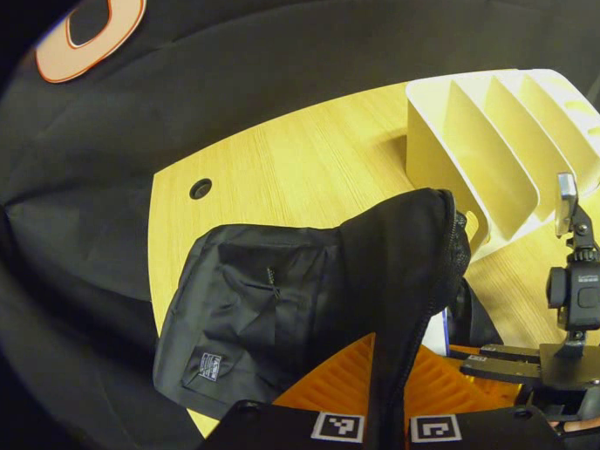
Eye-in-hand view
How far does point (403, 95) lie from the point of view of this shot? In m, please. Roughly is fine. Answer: I'd say 0.60 m.
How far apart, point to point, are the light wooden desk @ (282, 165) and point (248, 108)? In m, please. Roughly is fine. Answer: 0.19 m
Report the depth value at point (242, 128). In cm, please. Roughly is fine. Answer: 66 cm, roughly.
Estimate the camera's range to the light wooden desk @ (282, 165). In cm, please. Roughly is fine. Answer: 57 cm, roughly.
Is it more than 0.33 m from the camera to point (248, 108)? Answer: Yes
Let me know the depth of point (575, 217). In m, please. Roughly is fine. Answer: Point (575, 217) sits about 0.15 m away.
